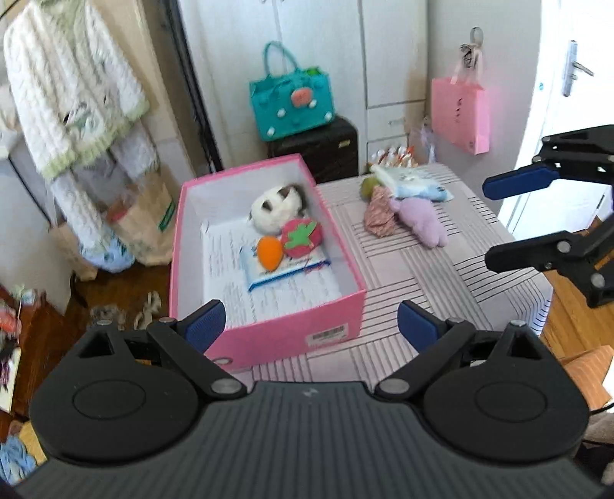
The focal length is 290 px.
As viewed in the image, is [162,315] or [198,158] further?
[198,158]

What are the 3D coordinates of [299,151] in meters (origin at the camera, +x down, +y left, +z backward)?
(-0.319, 0.035, -1.029)

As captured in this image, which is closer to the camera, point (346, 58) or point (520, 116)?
point (520, 116)

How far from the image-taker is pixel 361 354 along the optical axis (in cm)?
33.0

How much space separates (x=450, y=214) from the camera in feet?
1.591

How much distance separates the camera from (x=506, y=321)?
1.061 ft

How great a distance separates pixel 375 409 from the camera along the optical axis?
0.160 feet

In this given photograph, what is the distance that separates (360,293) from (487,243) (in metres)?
0.308

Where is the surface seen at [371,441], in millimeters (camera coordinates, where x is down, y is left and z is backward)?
(35, -11, -40)

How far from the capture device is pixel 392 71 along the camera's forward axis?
1111 millimetres

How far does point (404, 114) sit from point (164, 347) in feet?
4.830

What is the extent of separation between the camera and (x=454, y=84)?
92.2 centimetres

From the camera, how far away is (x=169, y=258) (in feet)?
3.748

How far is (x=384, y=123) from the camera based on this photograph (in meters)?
1.298

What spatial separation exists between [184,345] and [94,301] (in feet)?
5.300

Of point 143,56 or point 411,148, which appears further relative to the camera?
point 411,148

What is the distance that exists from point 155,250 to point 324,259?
3.095ft
